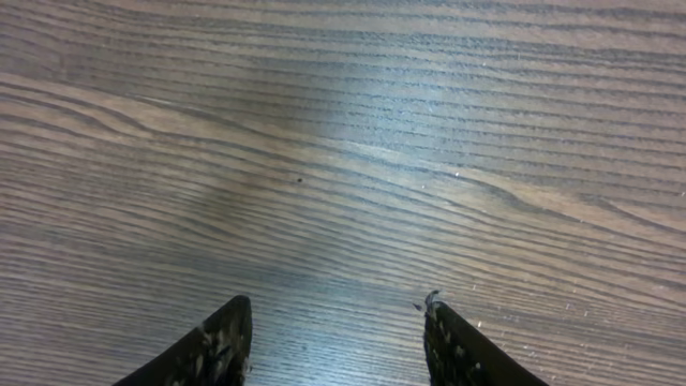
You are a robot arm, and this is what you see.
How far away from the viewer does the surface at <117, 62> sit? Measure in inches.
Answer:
Close to 6.5 inches.
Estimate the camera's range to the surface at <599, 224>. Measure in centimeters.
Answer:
The depth is 19.6 centimeters.
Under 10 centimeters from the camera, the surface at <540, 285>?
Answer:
no
